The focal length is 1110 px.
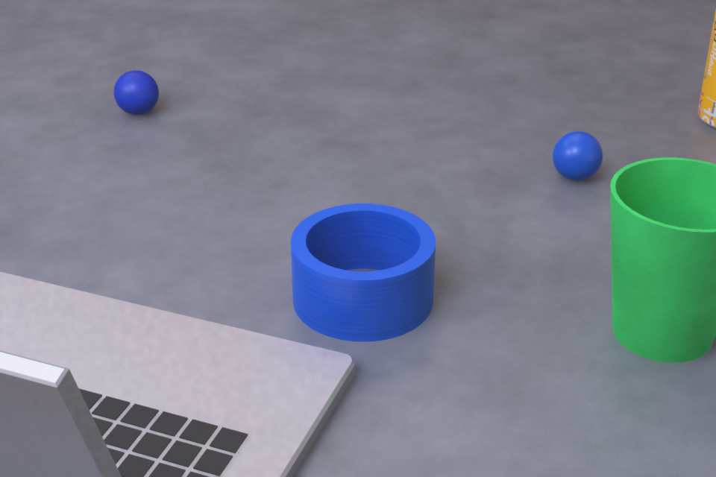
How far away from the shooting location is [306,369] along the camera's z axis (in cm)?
67.7

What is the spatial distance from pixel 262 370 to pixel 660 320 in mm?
245

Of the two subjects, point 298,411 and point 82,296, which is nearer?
point 298,411

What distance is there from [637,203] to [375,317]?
0.602ft

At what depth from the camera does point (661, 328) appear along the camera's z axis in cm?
68.5

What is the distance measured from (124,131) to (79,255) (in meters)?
0.20

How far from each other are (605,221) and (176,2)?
0.62 metres

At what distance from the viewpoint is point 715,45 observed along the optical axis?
3.118 ft

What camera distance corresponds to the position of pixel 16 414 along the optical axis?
39.5cm

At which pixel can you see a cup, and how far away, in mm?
(664, 258), 653 mm

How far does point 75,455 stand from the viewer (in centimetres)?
40.3

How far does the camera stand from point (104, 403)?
0.65 m

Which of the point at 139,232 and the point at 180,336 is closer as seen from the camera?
the point at 180,336

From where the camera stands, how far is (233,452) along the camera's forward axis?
61.5cm

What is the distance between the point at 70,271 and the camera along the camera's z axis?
2.592ft

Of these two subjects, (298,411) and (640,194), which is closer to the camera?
(298,411)

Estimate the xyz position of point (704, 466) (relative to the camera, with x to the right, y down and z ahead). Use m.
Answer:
(0.193, 0.128, 0.622)

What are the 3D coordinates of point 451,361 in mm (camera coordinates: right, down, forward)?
(59, 78, 703)
